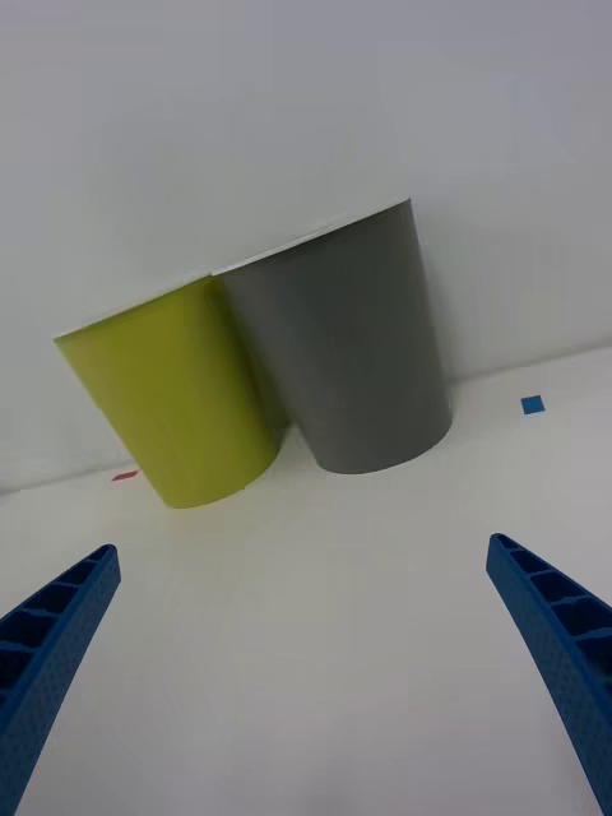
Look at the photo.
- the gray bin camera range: 0.433 m.
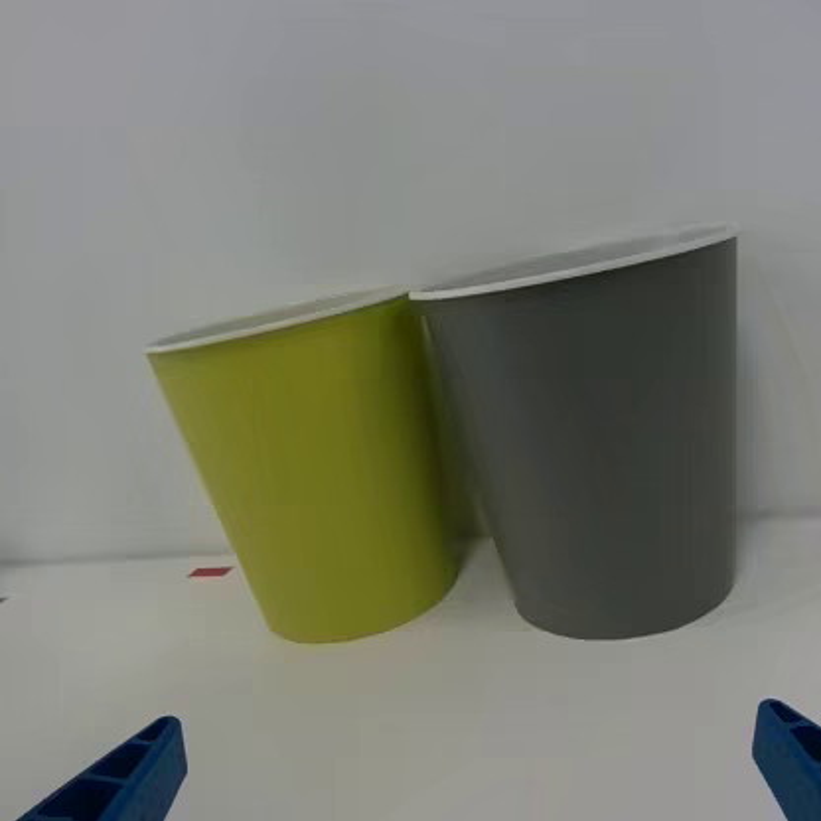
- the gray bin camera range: 0.429 m.
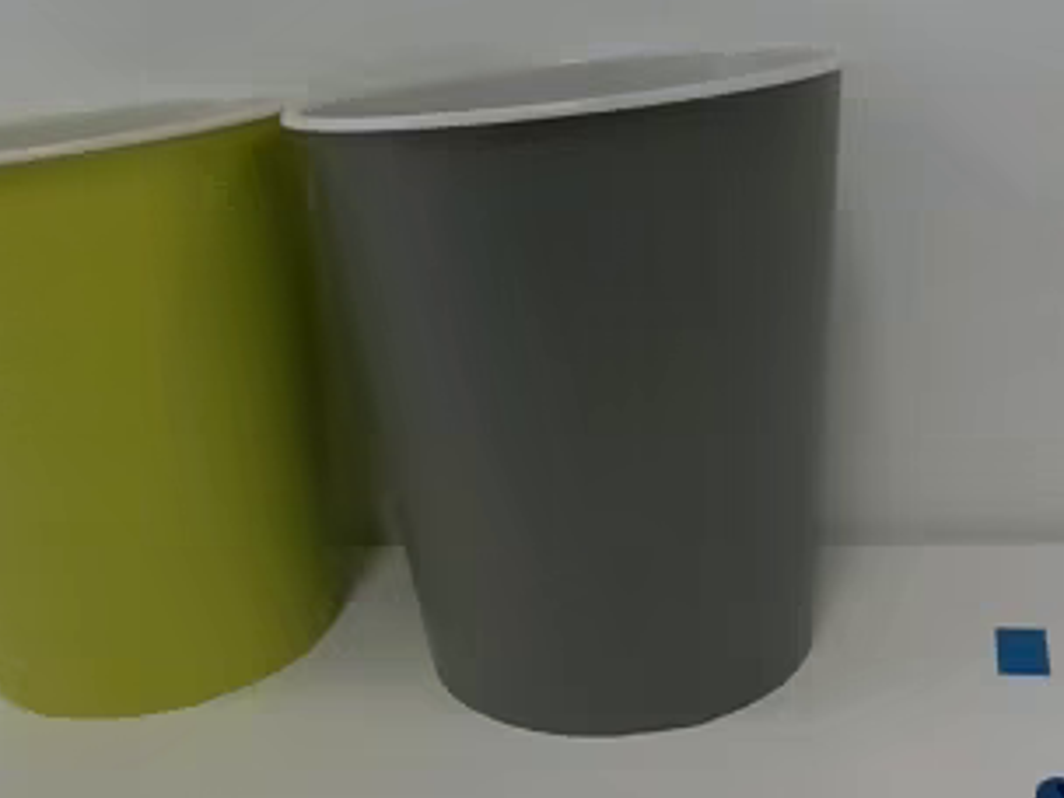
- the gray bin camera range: 0.446 m.
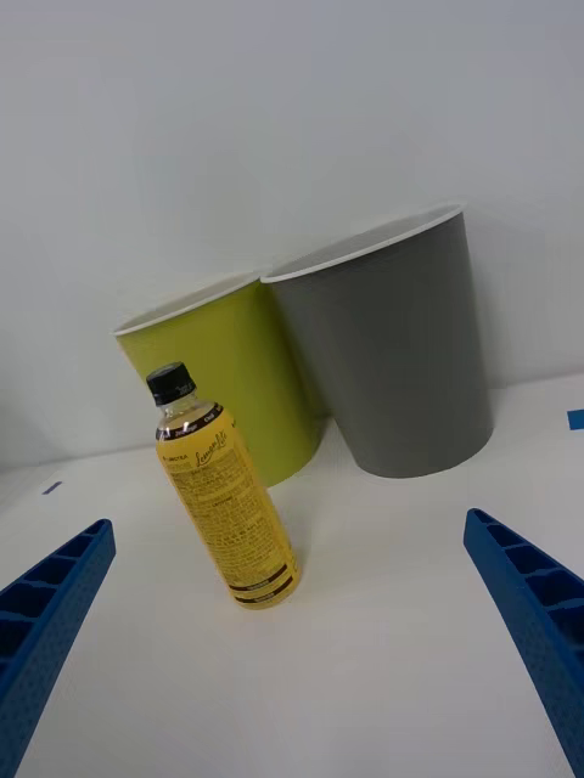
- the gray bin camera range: 0.410 m.
